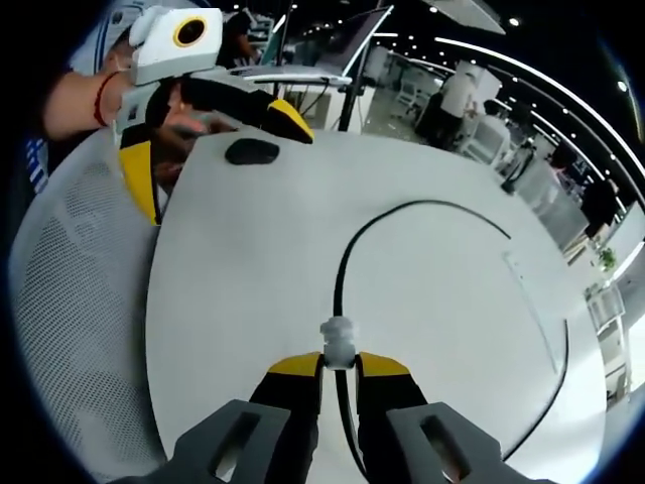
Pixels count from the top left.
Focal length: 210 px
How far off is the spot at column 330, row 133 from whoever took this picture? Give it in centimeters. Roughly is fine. 49 cm
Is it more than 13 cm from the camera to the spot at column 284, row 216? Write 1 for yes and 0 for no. 1
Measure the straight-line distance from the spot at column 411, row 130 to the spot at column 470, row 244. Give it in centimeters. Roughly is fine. 380 cm
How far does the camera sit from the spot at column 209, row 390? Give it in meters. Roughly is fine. 0.13 m
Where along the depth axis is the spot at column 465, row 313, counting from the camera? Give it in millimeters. 235 mm
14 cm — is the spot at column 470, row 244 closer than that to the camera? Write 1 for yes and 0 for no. 0
